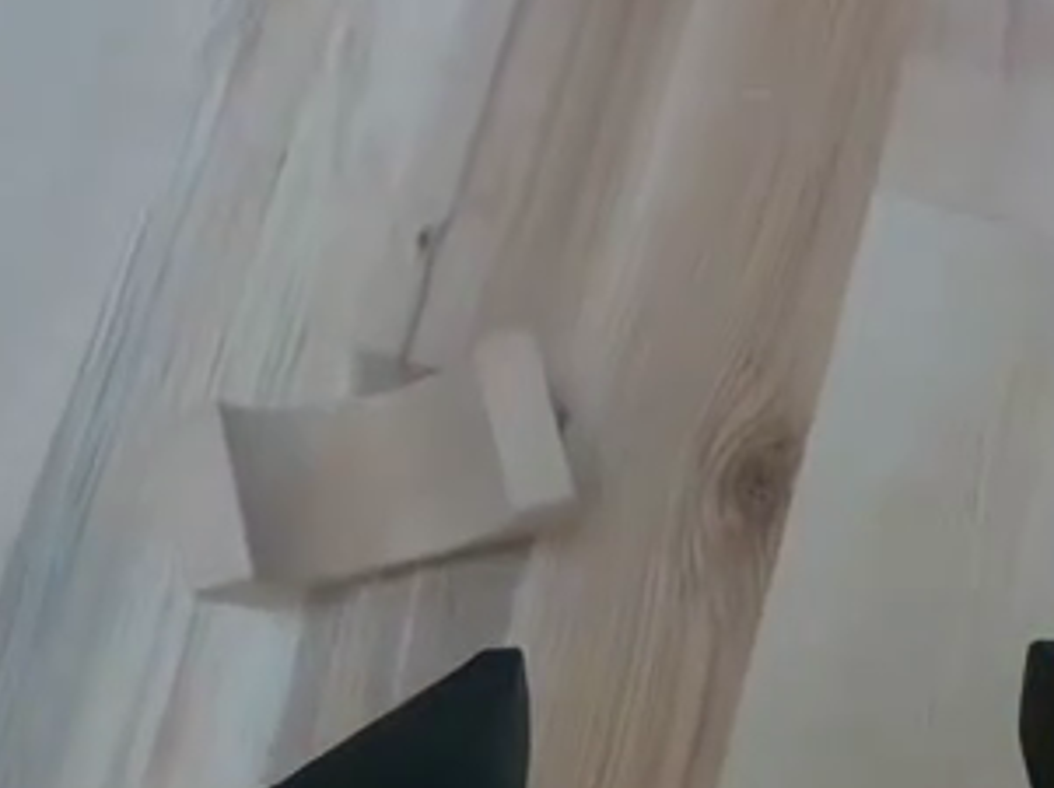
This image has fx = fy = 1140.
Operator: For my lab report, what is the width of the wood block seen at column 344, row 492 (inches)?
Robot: 1.2 inches
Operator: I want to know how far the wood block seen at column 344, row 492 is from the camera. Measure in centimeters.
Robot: 19.9 centimeters
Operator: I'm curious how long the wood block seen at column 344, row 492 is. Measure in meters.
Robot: 0.057 meters
